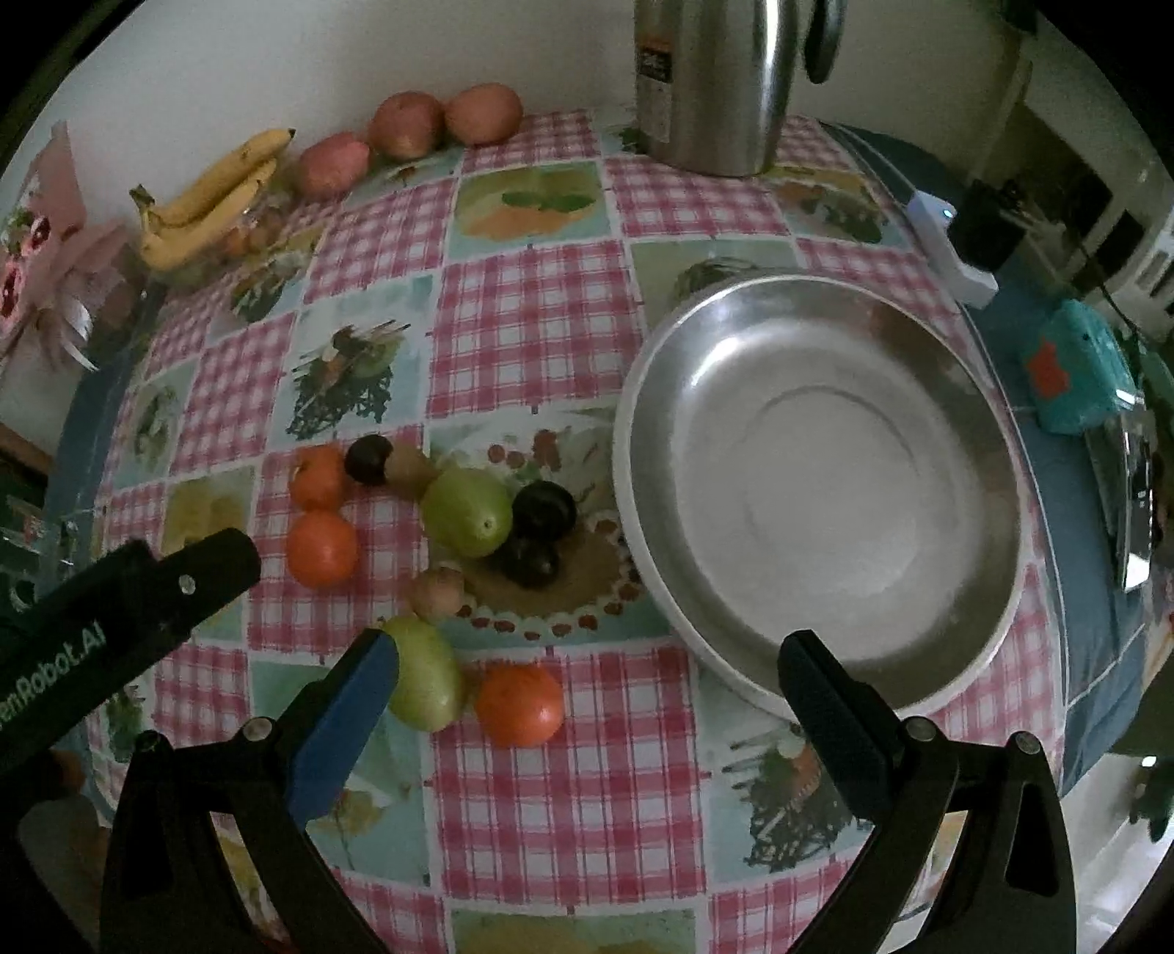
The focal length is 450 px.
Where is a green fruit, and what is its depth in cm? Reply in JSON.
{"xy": [467, 514], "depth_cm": 16.9}
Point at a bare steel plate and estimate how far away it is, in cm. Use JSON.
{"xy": [813, 465], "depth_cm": 20.8}
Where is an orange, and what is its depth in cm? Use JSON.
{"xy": [519, 700], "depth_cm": 16.0}
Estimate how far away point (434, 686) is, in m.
0.16
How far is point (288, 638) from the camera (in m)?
0.20
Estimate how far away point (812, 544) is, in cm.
19.6
